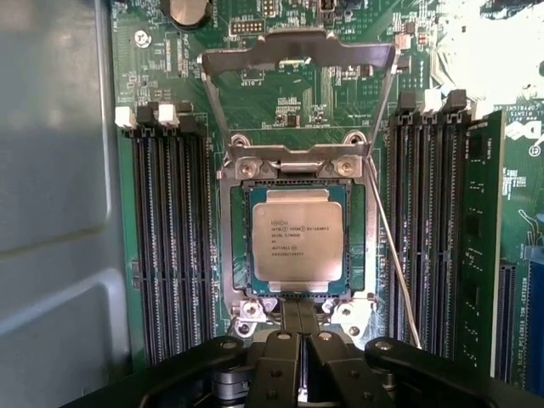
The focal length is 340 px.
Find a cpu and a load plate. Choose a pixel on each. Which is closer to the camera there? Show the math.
Cpu: at (298, 238), depth ≈ 16.1 cm
Load plate: at (298, 48), depth ≈ 9.9 cm
Depths: 9.9 < 16.1
Closer to the camera: load plate
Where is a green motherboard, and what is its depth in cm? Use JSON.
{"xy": [280, 107], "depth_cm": 16.3}
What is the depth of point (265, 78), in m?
0.163
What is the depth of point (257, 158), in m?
0.161
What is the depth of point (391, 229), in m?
0.161
